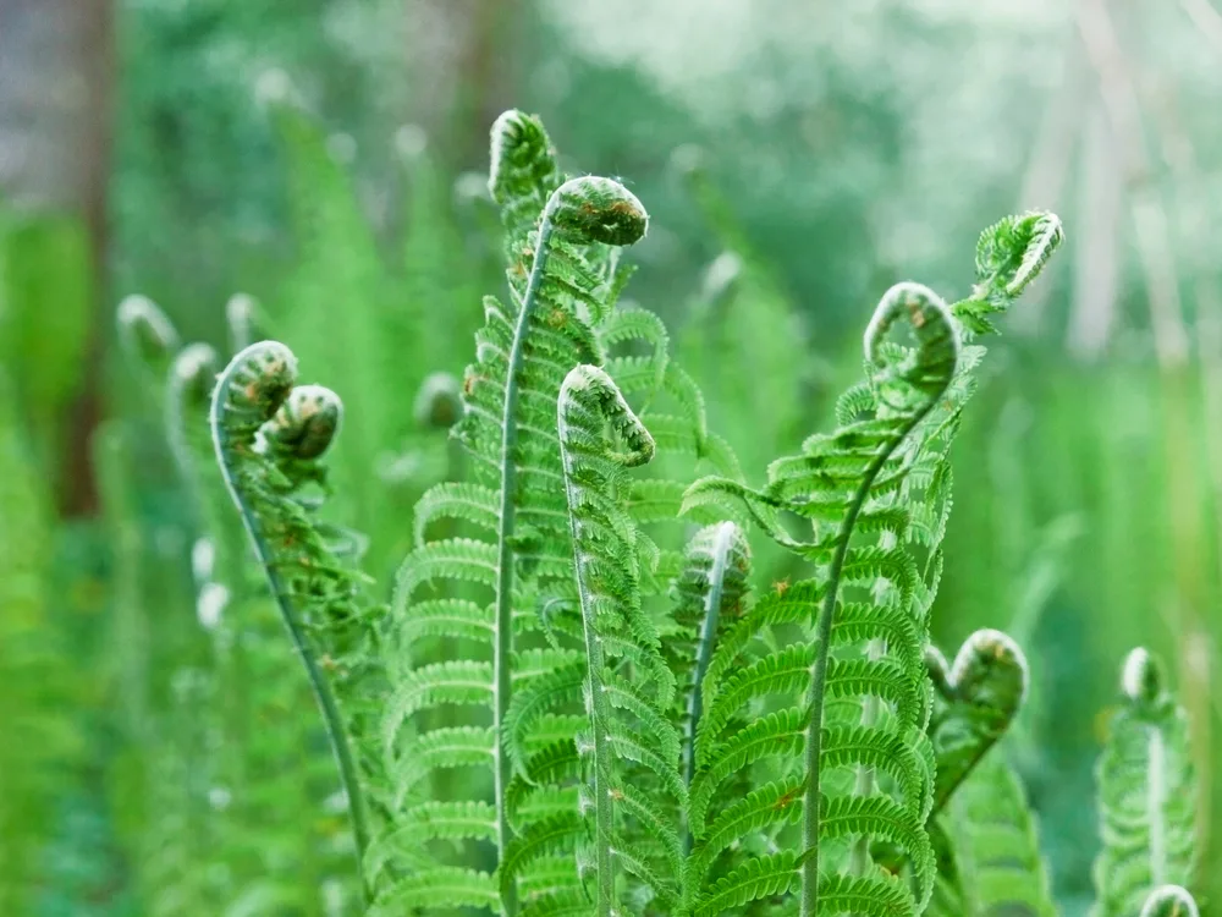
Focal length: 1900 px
What depth does the camera see pixel 585,419 at? A rough figure will do. -> It's about 68 centimeters away.
What distance is the hairy fern stem near 293,627 from the camera at? A rough figure will do. -> Depth: 84 centimeters.
Let me know the depth of the curled fern tip near 599,212. A rough figure will do. -> It's roughly 70 centimeters from the lens.
nearer the camera? pixel 934,346 or pixel 544,390 -> That would be pixel 934,346.
What's the depth to pixel 612,616? A rough figure will do. -> Around 72 centimeters.
Please determine how far apart the curled fern tip near 599,212 and the hairy fern stem near 293,627 are. A rough figure will do. -> Looks like 25 centimeters.
Say how far pixel 612,616 is from pixel 585,419. A rough figure will do. -> My estimate is 8 centimeters.
